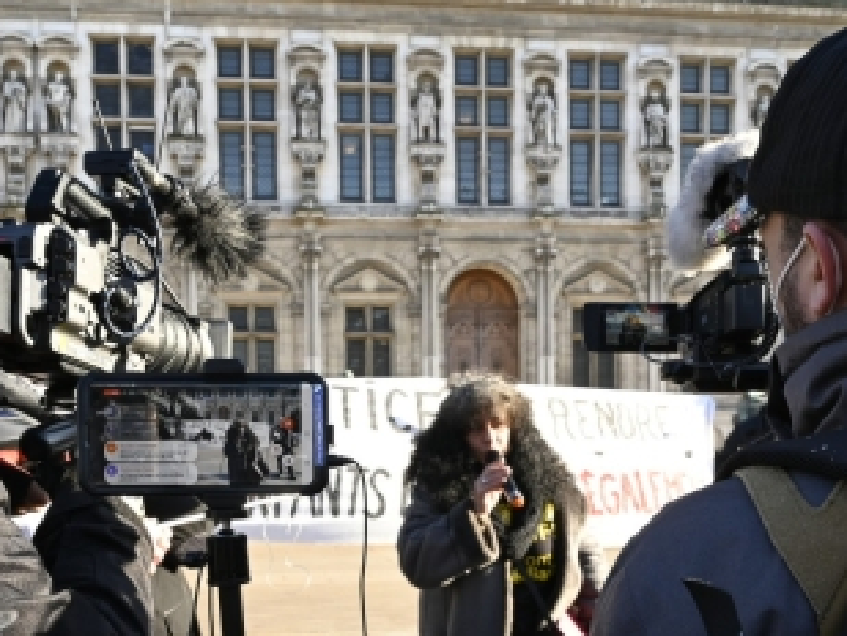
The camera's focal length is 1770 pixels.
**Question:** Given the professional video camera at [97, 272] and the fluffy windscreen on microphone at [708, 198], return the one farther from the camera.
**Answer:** fluffy windscreen on microphone

